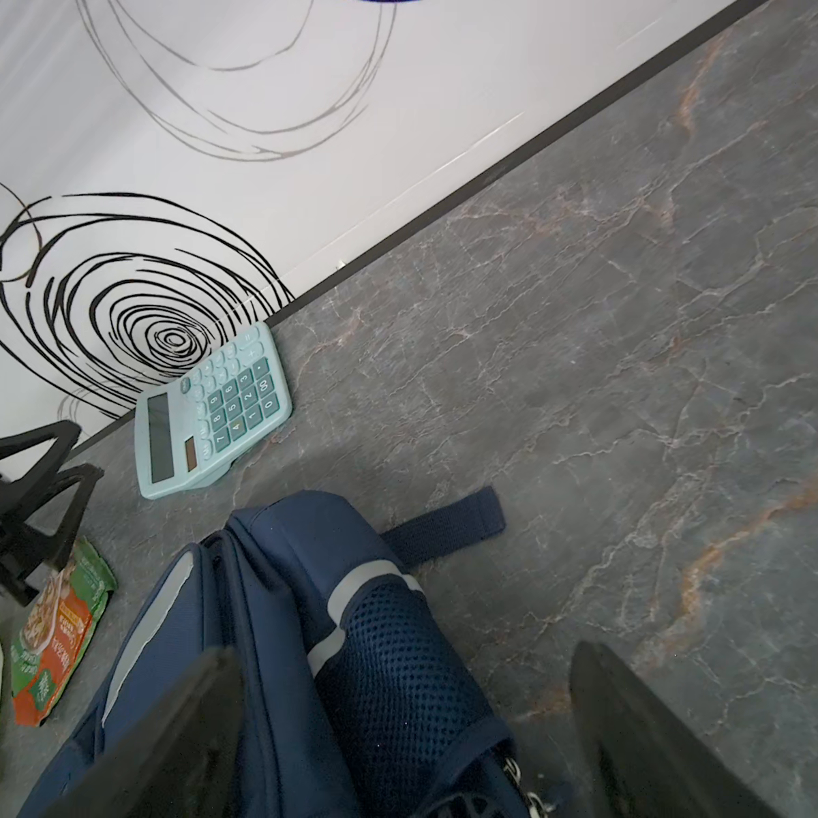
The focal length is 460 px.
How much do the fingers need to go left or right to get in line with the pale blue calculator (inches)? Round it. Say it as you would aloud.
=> Left: seven inches.
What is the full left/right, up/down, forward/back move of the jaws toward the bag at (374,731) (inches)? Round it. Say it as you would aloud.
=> Left: zero inches / down: four inches / forward: two inches.
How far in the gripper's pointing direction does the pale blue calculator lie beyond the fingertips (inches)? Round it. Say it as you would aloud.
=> Twelve inches.
